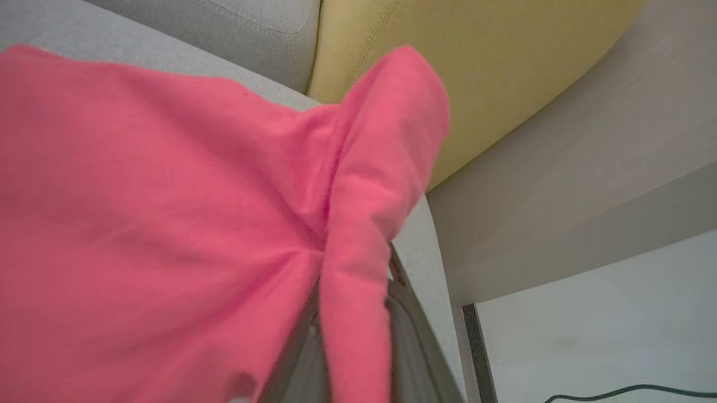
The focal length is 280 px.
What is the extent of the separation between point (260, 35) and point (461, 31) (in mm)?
271

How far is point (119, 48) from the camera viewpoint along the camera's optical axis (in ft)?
0.688

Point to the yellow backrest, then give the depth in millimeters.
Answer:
(503, 68), 345 millimeters

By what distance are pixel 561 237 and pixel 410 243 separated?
0.260 meters

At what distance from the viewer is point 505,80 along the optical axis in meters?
0.358

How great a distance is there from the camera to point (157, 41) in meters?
0.246

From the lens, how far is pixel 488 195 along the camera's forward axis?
492 mm

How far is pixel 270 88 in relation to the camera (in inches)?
11.90

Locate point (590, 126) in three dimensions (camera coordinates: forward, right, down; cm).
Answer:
(37.3, 32.2, -13.6)

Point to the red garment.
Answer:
(168,196)

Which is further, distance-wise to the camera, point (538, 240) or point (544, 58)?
point (538, 240)

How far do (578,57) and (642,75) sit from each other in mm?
83

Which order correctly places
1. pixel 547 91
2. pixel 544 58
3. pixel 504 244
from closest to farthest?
1. pixel 544 58
2. pixel 547 91
3. pixel 504 244

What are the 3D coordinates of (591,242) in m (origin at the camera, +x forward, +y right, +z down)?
(0.412, 0.355, 0.028)

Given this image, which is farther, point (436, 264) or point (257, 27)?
point (257, 27)

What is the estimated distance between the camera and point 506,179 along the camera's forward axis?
1.538ft

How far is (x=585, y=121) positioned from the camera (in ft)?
1.242

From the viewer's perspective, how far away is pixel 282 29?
15.93 inches

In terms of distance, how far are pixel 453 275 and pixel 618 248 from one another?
263 mm
